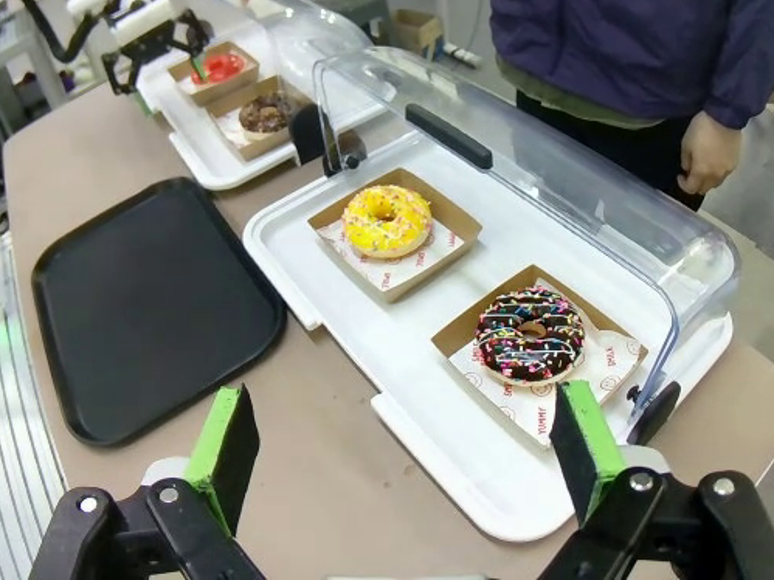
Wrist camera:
### A vertical line starts at the photo's centre and slides sideways. To reach a side edge without ever crossing the black tray at column 154, row 304, which way should it slide, right or left?
right

### If a visual-servo error is the yellow donut at column 388, row 219's pixel position minus the chocolate donut at column 529, row 332's, does the x part of that error point left or right?
left

### Does nudging the chocolate donut at column 529, row 332 on its left side, as the camera sees it, move it closer or farther, relative to the yellow donut at column 388, row 219?
farther

